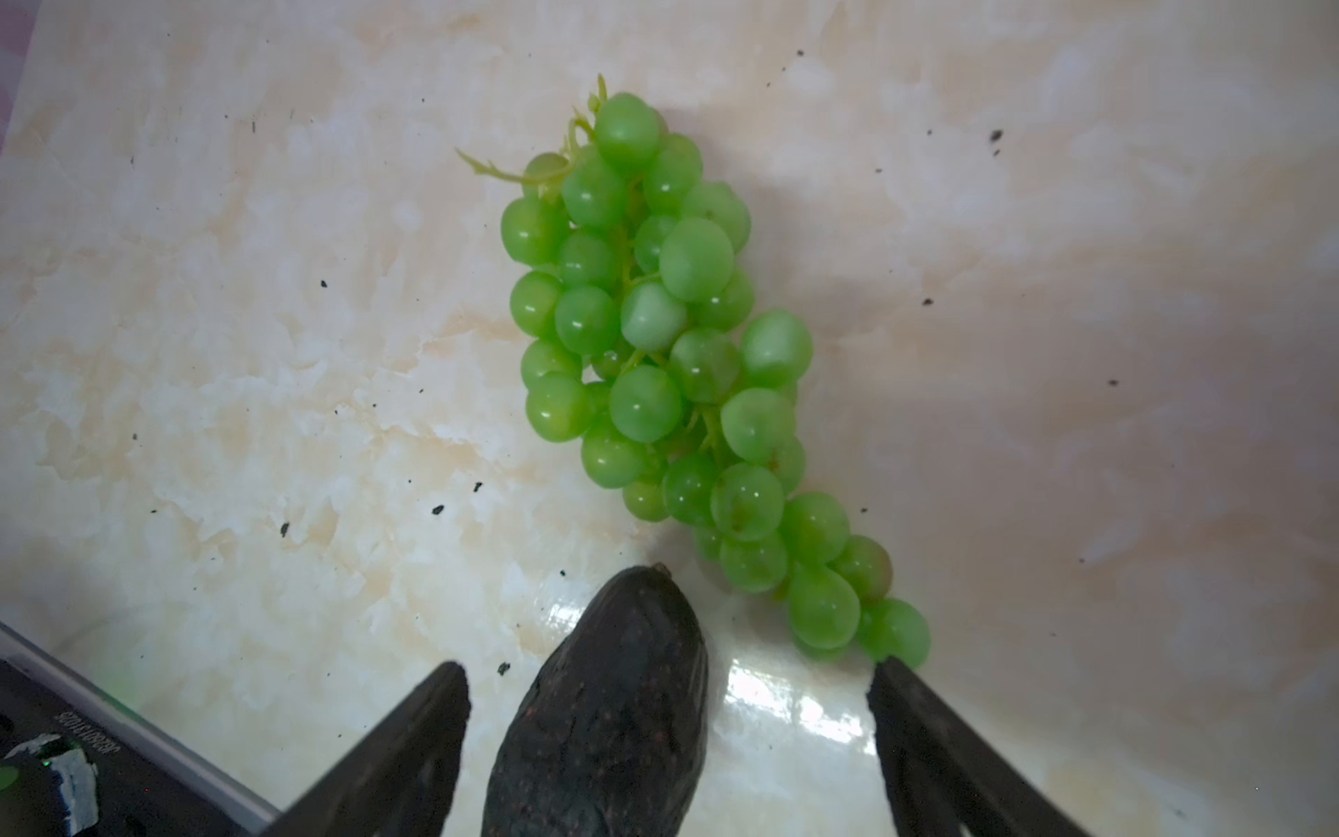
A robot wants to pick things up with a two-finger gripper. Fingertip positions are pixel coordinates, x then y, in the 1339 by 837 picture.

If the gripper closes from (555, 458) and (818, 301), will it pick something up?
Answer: Yes

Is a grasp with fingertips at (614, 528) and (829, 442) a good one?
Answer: Yes

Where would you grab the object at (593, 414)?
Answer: [[552, 453], [823, 308]]

